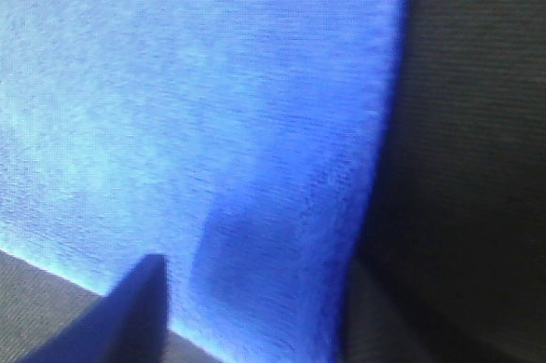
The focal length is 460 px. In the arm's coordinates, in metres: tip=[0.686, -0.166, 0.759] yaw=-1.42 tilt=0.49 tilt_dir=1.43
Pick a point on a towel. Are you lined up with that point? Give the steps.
Towel: pixel (186, 110)
Going straight down, the gripper lands at: (253, 280)
Gap right in the picture ≈ -0.024 m
Gap up in the picture ≈ 0.043 m
Picture right, in the arm's axes = (cos(yaw), sin(yaw)) = (cos(-1.42), sin(-1.42)) = (0.150, -0.989)
Picture up, in the arm's axes = (-sin(yaw), cos(yaw)) = (0.989, 0.150)
Move = gap right · picture right + gap up · picture up = -0.024 · (0.150, -0.989) + 0.043 · (0.989, 0.150) = (0.039, 0.030) m
New position = tip + move = (0.686, -0.166) + (0.039, 0.030) = (0.725, -0.136) m
Distance to move = √(0.039² + 0.030²) = 0.049 m
Lined up (within 0.02 m)? 0.049 ≥ 0.02, so no
